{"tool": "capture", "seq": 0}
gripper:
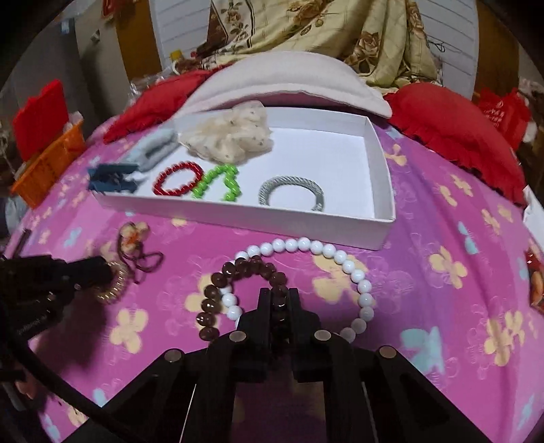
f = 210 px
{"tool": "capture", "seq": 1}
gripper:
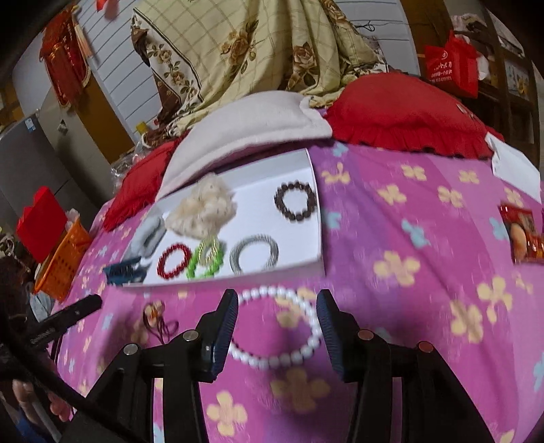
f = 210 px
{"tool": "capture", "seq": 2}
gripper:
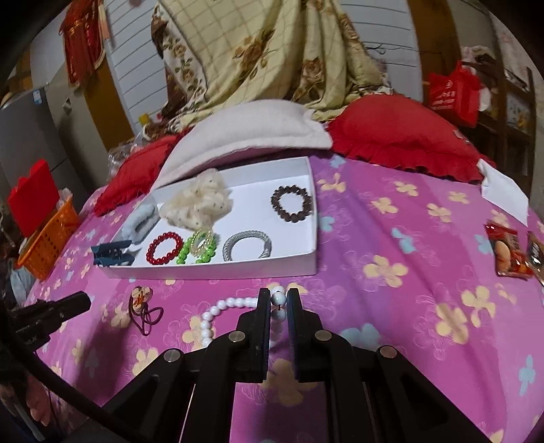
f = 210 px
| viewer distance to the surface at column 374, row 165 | 32 cm |
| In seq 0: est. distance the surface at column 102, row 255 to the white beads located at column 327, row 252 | 22 cm |
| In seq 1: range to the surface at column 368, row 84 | 32 cm |
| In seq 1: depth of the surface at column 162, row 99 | 73 cm |
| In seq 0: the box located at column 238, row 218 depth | 16 cm |
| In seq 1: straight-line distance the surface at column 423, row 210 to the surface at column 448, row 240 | 5 cm |
